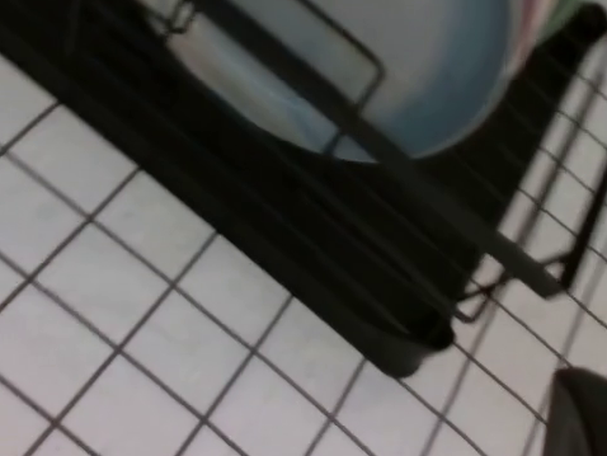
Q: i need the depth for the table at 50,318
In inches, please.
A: 14.0 inches.
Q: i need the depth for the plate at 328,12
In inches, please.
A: 14.2 inches.
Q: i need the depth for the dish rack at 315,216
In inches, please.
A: 16.1 inches.
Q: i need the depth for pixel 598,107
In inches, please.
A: 22.4 inches.
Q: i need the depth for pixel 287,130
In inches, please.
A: 16.5 inches.
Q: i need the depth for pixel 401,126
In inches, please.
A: 15.0 inches.
